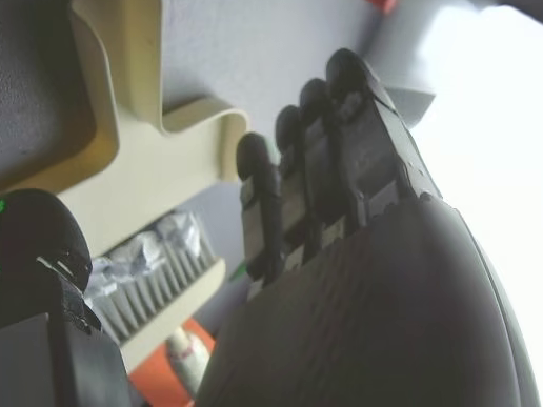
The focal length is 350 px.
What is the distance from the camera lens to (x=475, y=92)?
1.136 feet

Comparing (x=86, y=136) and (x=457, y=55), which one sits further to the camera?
(x=457, y=55)

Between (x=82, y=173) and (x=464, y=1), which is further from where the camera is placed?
(x=464, y=1)

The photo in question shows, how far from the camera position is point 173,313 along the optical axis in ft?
1.149

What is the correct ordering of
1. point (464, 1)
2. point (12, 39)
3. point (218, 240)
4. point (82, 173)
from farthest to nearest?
point (218, 240)
point (464, 1)
point (82, 173)
point (12, 39)

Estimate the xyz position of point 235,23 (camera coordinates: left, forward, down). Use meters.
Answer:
(0.021, 0.202, -0.104)

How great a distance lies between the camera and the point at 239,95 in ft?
0.849

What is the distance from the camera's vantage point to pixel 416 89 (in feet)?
1.268

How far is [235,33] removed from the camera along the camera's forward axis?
0.683 feet

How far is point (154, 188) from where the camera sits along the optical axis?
0.843 ft

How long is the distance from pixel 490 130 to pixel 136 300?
40.2cm

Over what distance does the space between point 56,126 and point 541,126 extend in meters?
0.406

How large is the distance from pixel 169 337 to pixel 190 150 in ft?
0.687

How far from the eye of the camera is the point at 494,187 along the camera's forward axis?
0.428 metres

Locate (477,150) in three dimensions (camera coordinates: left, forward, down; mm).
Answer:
(-247, 401, -63)

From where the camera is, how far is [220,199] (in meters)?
0.378

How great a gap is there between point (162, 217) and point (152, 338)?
129 millimetres

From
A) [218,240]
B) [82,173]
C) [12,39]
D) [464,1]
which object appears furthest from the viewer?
[218,240]

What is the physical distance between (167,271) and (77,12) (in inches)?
9.58

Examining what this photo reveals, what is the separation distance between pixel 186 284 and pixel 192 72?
8.95 inches

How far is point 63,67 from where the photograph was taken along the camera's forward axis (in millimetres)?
145

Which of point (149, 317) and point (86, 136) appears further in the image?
point (149, 317)

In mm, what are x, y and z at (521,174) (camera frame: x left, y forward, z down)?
(-292, 386, -35)
